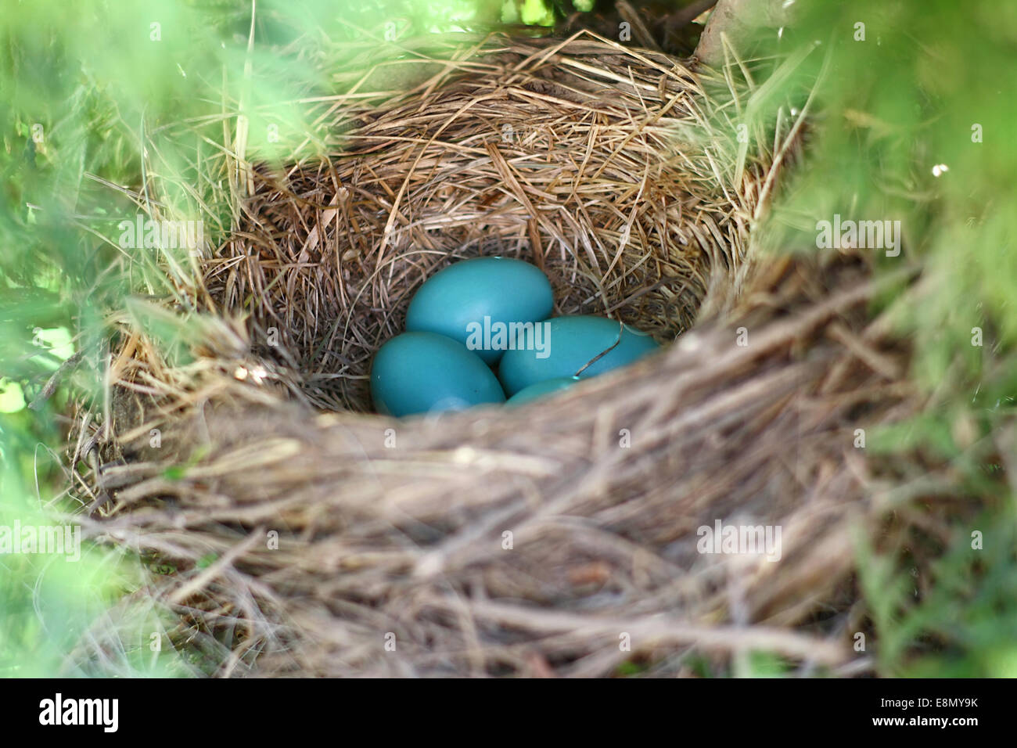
Question: Calculate the distance from the blue egg at column 572, row 350 to the point at column 404, row 150.
Answer: 5.2 centimeters.

Question: quick check: the point at column 404, row 150 or the point at column 854, row 552 closer to cam?
Answer: The point at column 854, row 552.

Question: Find the distance between the clutch of eggs at column 492, row 337 and the camera.
Answer: 20.1 centimeters.

Question: Please verify whether the lens is less than 40 centimeters from the blue egg at column 572, row 350. Return a boolean.
Answer: True

Question: Say how far the point at column 369, row 149 is from the clutch of eggs at column 492, row 337.
Answer: 4.3 centimeters.

Question: Distance of the point at column 652, row 189 from the lens?
Answer: 19.7 centimeters.

Question: how far away is the point at column 369, row 149 from the camera in this shot
Answer: 19.7 centimeters.

